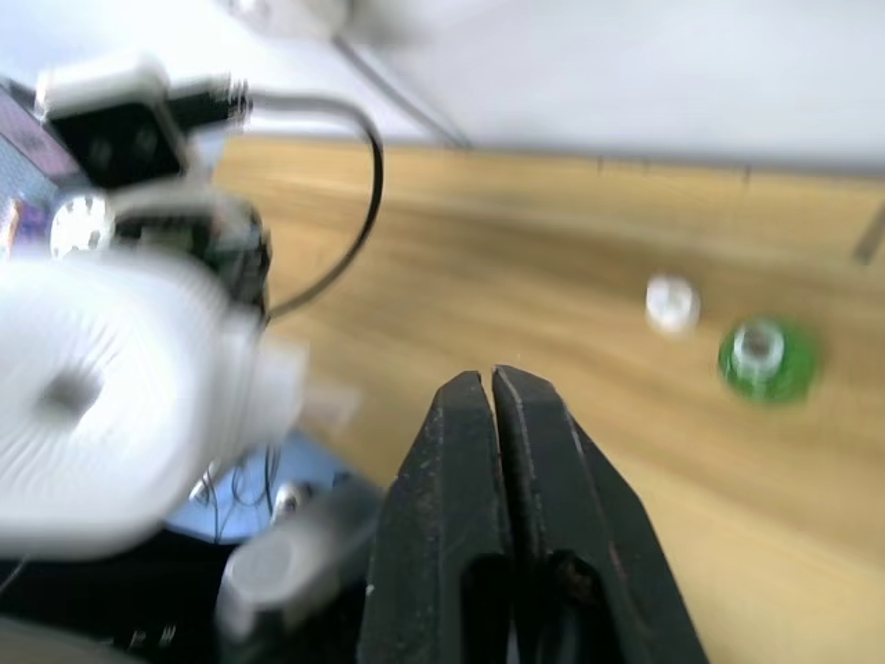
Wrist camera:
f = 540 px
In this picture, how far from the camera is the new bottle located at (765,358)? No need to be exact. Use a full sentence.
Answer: The depth of the new bottle located at (765,358) is 27 cm.
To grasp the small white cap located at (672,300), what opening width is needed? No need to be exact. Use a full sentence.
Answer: The small white cap located at (672,300) measures 3 cm across.
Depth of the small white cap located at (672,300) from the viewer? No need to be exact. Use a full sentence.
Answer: In camera coordinates, the small white cap located at (672,300) has a depth of 32 cm.
